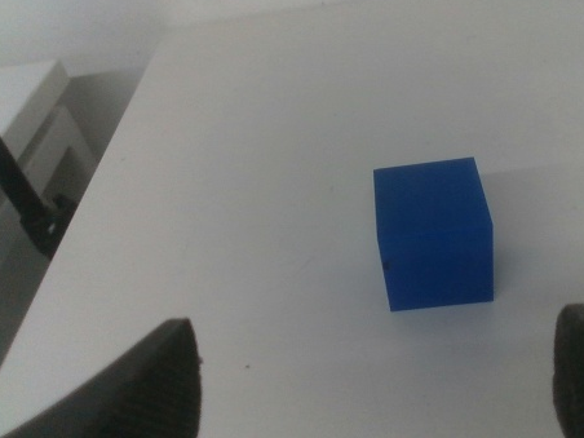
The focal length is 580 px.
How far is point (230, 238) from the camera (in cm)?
32.5
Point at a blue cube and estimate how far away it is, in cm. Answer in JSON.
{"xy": [430, 235], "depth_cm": 23.4}
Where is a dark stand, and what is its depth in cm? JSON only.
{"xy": [8, 167], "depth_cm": 42.7}
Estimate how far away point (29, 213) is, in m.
0.44
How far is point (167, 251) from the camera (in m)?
0.33
